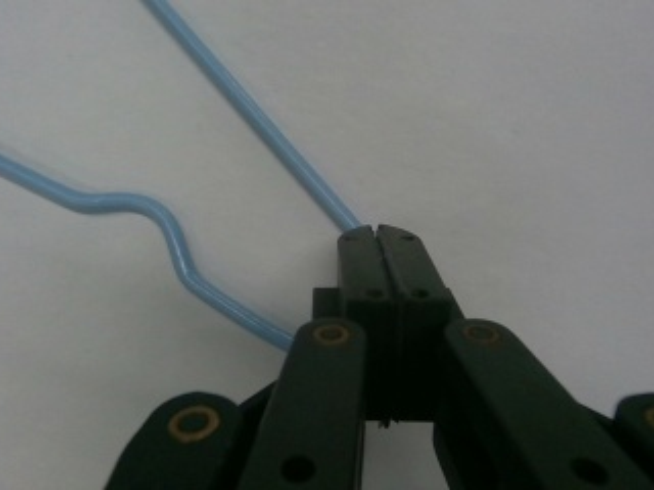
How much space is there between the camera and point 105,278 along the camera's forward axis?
5.58 inches

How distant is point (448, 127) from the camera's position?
0.152 m

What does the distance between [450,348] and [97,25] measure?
15.1 cm

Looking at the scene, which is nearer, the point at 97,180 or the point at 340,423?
the point at 340,423

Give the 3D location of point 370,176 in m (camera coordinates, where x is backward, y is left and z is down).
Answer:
(-0.150, -0.015, -0.023)

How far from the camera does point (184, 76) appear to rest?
14.5 cm

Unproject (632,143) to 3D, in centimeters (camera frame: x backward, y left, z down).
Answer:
(-15.6, -10.9, -3.6)

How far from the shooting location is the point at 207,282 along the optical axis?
14.3 centimetres

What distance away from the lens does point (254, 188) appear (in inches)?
5.71

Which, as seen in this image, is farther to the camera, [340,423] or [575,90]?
[575,90]

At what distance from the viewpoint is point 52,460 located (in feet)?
0.460

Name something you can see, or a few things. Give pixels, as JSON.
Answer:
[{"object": "hanger", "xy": [240, 105]}]

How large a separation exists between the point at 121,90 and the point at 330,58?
6.9cm

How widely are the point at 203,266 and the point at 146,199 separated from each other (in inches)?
1.11

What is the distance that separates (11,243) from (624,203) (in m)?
0.207

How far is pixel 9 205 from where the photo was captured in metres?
0.141

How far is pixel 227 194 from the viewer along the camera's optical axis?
0.145 metres
